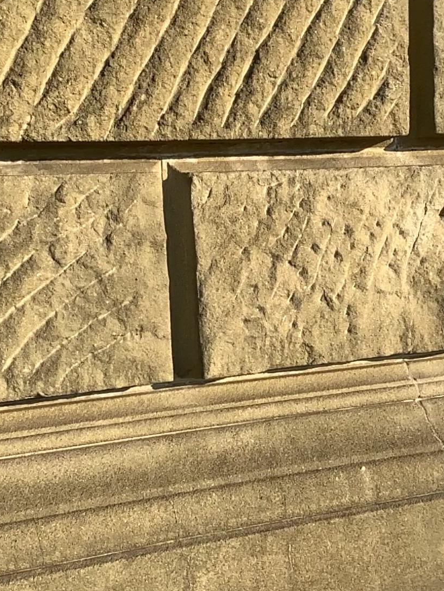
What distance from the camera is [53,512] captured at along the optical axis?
5.53 ft

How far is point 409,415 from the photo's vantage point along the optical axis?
2.02 meters

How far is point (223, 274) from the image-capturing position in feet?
5.99

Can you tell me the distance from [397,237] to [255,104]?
460 millimetres

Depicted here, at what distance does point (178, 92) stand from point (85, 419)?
2.33 ft

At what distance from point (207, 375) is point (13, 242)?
20.1 inches

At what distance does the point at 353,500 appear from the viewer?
186cm

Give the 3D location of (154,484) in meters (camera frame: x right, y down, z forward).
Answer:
(-0.14, 0.39, 1.77)

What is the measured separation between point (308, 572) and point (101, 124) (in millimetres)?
1029

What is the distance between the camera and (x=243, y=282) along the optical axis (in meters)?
1.84

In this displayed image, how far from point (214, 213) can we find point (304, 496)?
2.06ft

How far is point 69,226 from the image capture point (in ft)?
5.57

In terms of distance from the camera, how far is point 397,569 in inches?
75.2

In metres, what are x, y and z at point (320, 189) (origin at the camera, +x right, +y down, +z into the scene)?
(0.22, -0.24, 1.89)

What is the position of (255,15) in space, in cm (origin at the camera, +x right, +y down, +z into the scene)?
(7, -59, 180)

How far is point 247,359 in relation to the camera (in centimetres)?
187

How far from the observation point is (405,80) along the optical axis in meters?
1.94
